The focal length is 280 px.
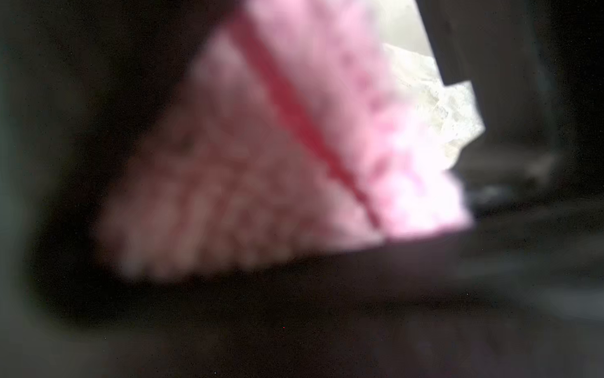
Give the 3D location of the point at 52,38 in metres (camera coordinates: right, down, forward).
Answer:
(-0.020, -0.011, 0.022)

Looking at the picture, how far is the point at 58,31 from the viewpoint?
21mm

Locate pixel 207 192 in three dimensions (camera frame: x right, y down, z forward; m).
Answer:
(-0.011, 0.000, 0.033)

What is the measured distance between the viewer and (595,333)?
0.03 m

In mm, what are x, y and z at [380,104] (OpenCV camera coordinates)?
(9, -9, 33)

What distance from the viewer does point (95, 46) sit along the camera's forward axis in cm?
2.3

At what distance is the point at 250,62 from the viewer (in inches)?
1.20

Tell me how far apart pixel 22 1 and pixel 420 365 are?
0.04m

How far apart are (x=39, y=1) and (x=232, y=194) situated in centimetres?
2.2

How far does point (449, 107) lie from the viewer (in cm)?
42.2

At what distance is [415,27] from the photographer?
524 mm

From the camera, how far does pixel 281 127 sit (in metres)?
0.03

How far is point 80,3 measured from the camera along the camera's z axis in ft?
0.07

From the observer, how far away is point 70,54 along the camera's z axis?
0.02m
